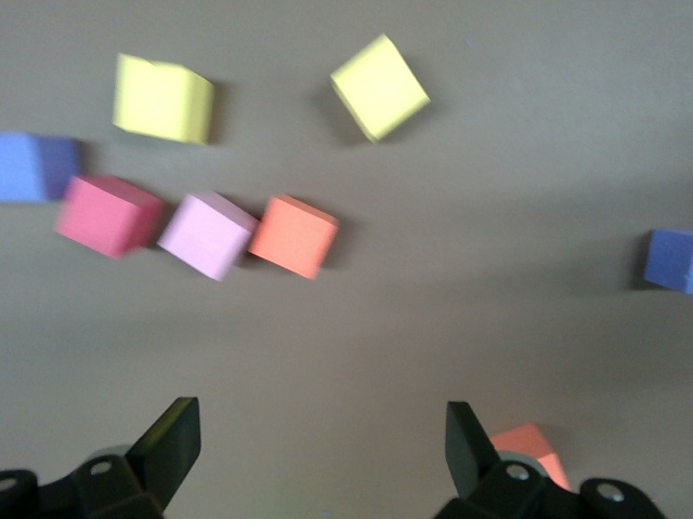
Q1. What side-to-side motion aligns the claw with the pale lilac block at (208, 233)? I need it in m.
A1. 0.124 meters left

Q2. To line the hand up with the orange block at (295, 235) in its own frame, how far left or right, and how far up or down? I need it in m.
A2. 0.043 meters left; 0.069 meters up

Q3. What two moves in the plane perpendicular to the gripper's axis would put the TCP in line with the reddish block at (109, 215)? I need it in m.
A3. 0.220 meters left; 0.088 meters up

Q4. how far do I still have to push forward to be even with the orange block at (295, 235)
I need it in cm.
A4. 24.5 centimeters

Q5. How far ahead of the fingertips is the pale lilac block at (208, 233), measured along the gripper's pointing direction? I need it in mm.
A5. 240 millimeters

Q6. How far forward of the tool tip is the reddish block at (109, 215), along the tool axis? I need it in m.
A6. 0.243 meters

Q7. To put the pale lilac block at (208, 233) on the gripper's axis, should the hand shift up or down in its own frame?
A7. up

